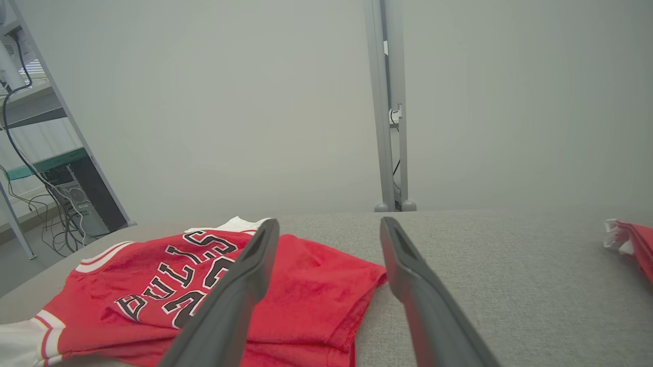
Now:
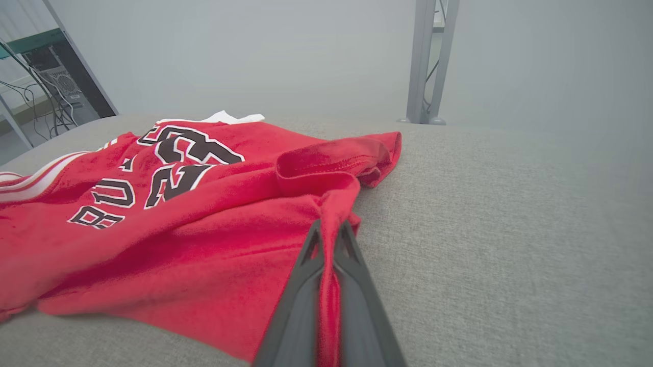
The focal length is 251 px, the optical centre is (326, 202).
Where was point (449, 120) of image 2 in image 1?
[417, 201]
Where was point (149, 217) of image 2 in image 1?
hidden
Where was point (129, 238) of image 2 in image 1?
hidden
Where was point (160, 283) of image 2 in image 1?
hidden
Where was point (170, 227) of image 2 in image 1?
hidden
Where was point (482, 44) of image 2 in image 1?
[429, 144]
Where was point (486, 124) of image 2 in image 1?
[448, 199]
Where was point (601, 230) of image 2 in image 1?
[523, 275]
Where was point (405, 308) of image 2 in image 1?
[397, 347]
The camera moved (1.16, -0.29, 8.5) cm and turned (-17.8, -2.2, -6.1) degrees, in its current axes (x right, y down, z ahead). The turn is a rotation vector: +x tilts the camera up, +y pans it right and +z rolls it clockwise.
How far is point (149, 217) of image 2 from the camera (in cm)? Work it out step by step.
In image 1: hidden, so can't triangulate
Depth by eye ≈ 13.7 cm
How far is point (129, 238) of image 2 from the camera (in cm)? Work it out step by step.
In image 1: hidden, so can't triangulate
Depth by eye ≈ 13.4 cm
